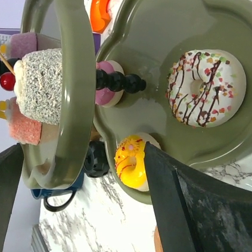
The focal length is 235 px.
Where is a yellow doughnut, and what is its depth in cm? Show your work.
Location: (132, 162)
Edges: (130, 187), (135, 134)
Size in pixels = sqrt((135 - 130)^2 + (187 - 134)^2) = 53 px
Real size: about 6.2 cm
Distance = focal length * real size / size in pixels = 235 * 6.2 / 53 = 27.5 cm
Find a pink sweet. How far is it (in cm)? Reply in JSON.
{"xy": [24, 130], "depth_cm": 23.5}
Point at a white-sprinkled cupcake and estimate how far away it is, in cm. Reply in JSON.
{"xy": [40, 87], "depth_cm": 15.0}
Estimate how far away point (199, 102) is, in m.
0.193
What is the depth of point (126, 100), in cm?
33.3
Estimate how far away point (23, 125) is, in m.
0.233
